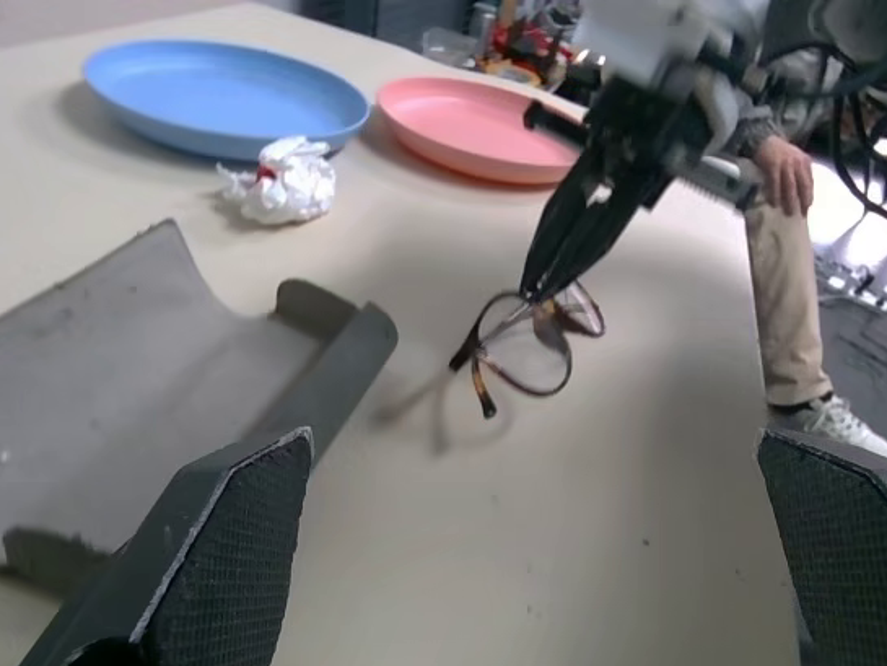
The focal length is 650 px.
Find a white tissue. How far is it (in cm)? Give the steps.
Position in the image: (288, 188)
Edges: (225, 197), (333, 170)
Apparent size = √((333 - 225)² + (197 - 170)²) = 111 px
True size ≈ 6.4 cm
Distance from the camera = focal length × true size / apparent size = 650 × 6.4 / 111 = 37.5 cm
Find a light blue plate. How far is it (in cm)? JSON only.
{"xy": [282, 98], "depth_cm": 52.1}
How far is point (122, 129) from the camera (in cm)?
42.7
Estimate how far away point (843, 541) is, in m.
0.078
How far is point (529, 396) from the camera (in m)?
0.303
